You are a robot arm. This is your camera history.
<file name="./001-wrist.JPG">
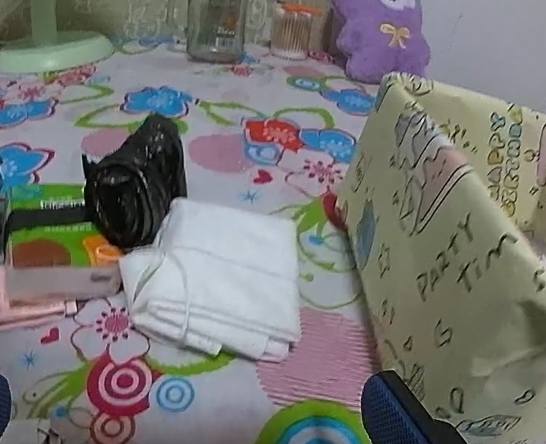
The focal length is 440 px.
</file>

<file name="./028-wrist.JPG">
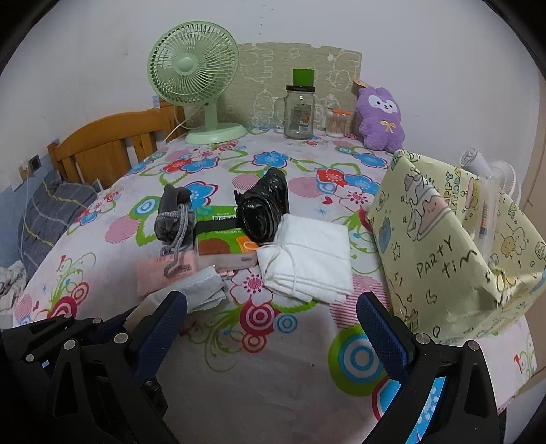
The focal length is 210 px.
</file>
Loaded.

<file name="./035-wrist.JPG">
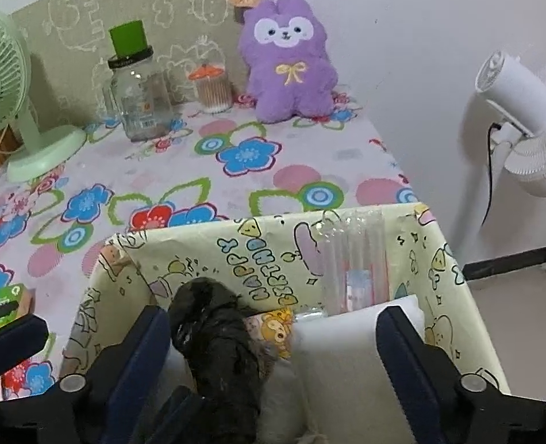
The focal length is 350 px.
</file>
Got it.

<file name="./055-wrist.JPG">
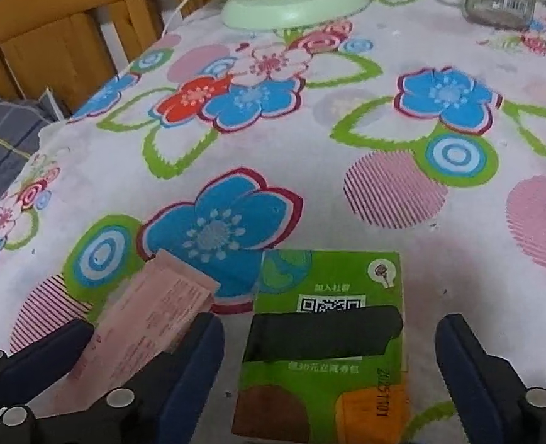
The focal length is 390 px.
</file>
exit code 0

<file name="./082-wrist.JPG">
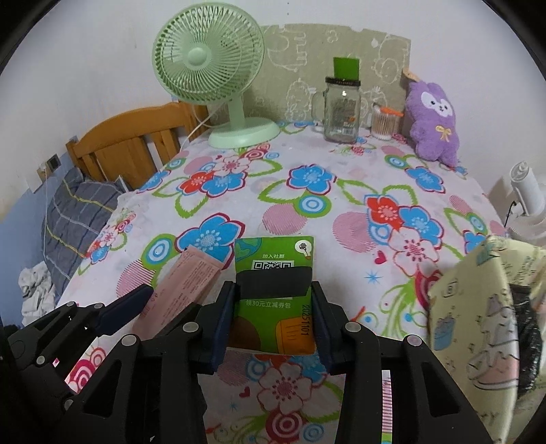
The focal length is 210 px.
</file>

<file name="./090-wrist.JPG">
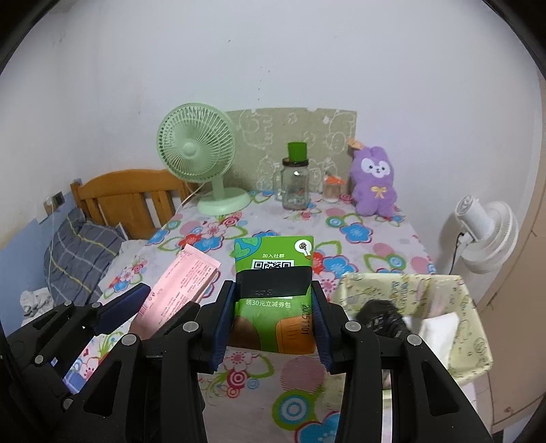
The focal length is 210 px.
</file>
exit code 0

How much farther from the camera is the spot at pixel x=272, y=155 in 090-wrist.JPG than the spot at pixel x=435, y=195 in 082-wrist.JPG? 39.2 centimetres
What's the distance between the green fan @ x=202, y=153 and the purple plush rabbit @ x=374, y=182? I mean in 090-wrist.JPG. 45.4 centimetres
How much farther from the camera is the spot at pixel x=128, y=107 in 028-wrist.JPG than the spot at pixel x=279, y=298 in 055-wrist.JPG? 40.6 centimetres
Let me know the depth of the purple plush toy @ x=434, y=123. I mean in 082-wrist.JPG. 29.9 centimetres
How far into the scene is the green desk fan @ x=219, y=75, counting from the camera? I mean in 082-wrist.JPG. 27.2 centimetres
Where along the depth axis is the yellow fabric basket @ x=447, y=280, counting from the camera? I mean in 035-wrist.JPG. 15.7 centimetres
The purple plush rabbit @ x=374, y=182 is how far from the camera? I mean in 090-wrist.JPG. 51.8 centimetres
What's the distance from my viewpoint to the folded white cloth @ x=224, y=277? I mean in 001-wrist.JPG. 17.8 centimetres
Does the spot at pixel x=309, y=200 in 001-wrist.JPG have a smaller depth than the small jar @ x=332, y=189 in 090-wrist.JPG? Yes
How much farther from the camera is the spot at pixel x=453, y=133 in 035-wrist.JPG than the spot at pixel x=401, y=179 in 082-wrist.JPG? 40.9 centimetres
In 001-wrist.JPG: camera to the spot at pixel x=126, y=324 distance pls 18.3 centimetres
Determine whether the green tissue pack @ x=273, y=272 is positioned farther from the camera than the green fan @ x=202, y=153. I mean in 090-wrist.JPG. No
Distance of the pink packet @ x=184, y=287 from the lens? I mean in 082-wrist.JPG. 13.5 centimetres
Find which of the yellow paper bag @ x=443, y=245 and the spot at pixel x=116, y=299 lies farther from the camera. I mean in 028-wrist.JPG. The spot at pixel x=116, y=299
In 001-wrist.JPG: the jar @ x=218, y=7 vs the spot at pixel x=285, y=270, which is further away The jar @ x=218, y=7
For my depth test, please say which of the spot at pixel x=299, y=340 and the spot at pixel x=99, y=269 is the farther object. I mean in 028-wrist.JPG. The spot at pixel x=99, y=269
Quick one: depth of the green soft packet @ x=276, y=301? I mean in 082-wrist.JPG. 10.3 centimetres
